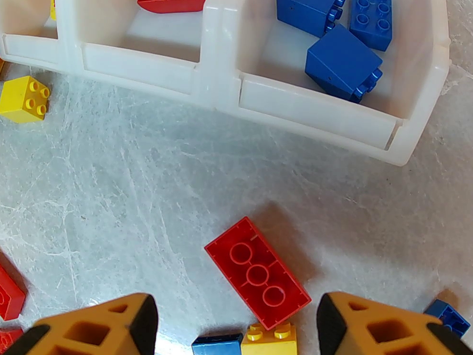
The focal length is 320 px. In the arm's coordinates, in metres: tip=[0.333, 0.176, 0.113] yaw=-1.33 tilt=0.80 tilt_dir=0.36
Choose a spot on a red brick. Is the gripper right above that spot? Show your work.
Red brick: pixel (258, 273)
Going straight down, the gripper lands at: (252, 272)
Offset right in the picture ≈ 0.003 m
Offset up in the picture ≈ -0.001 m
Picture right, in the arm's axes = (cos(yaw), sin(yaw)) = (cos(-1.33), sin(-1.33)) = (0.238, -0.971)
Picture up, in the arm's axes = (-sin(yaw), cos(yaw)) = (0.971, 0.238)
Move = offset right × picture right + offset up × picture up = 0.003 × (0.238, -0.971) + (-0.001) × (0.971, 0.238) = (0.000, -0.003) m
Target = tip + move = (0.333, 0.176) + (0.000, -0.003) = (0.333, 0.173) m
Length of the move = √(0.000² + (-0.003)²) = 0.003 m
Lined up (within 0.02 m)? 0.003 < 0.02, so yes
